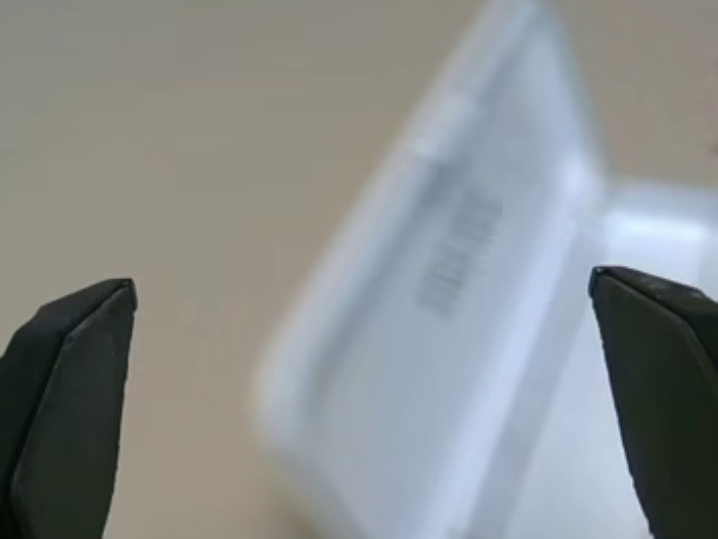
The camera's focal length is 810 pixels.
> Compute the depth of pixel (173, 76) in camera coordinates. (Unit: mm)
455
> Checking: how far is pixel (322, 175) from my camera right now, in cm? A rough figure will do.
37
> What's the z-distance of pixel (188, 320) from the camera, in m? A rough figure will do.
0.31
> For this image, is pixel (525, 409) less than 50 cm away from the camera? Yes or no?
Yes.
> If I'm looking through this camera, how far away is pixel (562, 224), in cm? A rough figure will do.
32
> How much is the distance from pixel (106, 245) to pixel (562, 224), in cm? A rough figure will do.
19
